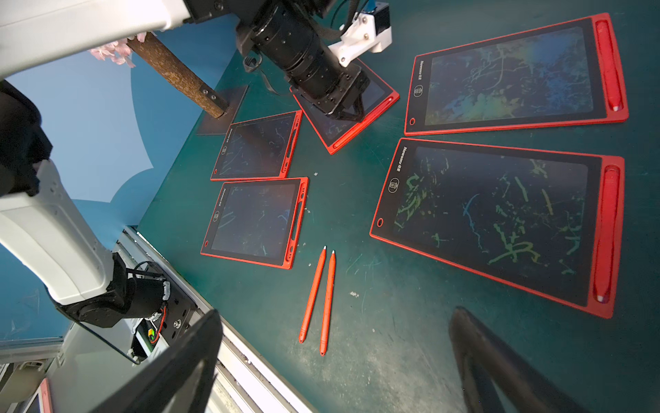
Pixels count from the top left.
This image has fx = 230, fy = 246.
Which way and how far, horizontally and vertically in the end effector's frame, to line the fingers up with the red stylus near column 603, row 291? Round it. 24 centimeters right, 7 centimeters down
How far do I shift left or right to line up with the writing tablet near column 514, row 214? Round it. 20 centimeters right
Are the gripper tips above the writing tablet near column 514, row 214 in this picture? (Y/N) N
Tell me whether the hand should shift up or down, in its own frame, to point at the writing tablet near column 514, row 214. down
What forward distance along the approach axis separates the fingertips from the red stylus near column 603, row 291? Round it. 8 centimeters
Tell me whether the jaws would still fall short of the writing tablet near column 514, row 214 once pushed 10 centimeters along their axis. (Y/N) Y
